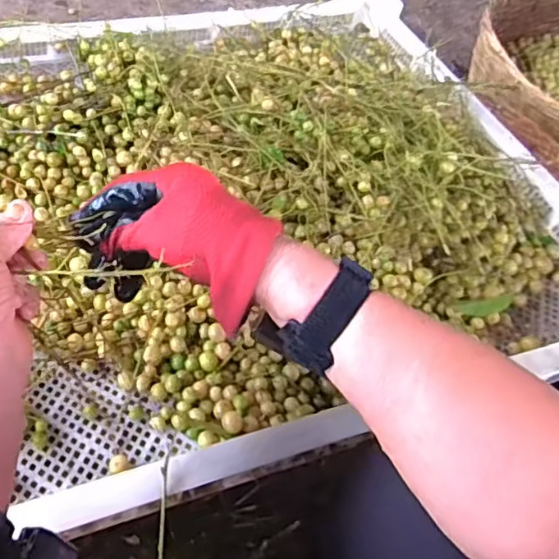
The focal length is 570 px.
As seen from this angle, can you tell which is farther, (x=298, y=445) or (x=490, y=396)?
(x=298, y=445)

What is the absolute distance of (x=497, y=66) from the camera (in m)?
1.251

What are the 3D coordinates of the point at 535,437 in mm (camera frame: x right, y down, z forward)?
(119, 72, 326)

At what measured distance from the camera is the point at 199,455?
0.457 m

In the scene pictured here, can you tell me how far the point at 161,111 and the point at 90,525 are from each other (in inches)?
17.07

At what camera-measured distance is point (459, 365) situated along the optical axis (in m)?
0.344

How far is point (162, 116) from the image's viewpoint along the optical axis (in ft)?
2.121

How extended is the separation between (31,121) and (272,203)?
0.930 ft

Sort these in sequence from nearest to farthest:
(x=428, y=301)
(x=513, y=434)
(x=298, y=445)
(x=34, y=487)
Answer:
(x=513, y=434), (x=34, y=487), (x=298, y=445), (x=428, y=301)

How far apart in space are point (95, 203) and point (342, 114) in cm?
40.6

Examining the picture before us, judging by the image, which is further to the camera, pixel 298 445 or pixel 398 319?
pixel 298 445

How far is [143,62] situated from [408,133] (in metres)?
0.322

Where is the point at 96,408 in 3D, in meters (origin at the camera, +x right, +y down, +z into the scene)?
(-0.157, 0.107, 0.483)

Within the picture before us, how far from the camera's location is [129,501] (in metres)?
0.449

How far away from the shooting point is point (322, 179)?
0.619m

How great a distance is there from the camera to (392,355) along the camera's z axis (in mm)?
345

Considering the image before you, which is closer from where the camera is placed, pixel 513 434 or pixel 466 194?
pixel 513 434

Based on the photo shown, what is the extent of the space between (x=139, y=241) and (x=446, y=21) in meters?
1.768

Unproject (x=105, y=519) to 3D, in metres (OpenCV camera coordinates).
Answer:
(-0.133, 0.176, 0.443)

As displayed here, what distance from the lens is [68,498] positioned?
44.0 cm

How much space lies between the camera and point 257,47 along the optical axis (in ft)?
2.629

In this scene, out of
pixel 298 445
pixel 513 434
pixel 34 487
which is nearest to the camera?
pixel 513 434
